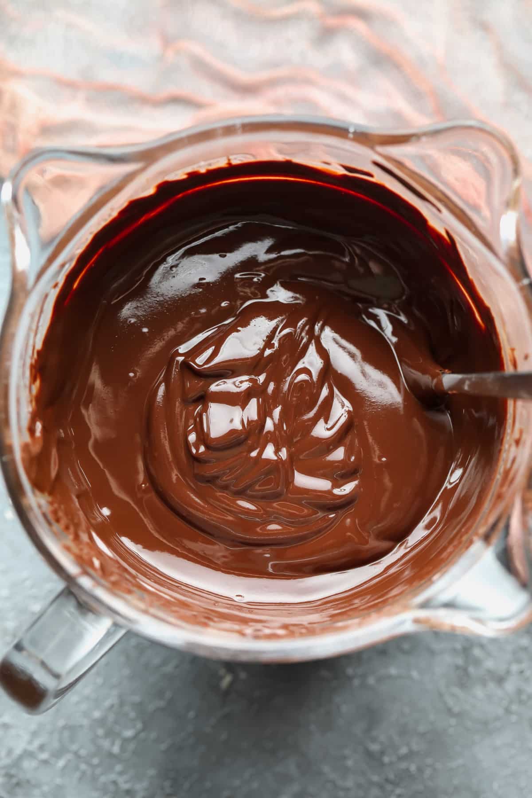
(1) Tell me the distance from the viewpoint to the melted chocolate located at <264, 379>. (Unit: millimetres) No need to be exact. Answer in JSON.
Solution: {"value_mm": 298}
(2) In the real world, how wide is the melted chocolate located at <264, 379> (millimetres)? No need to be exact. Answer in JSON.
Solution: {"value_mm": 120}
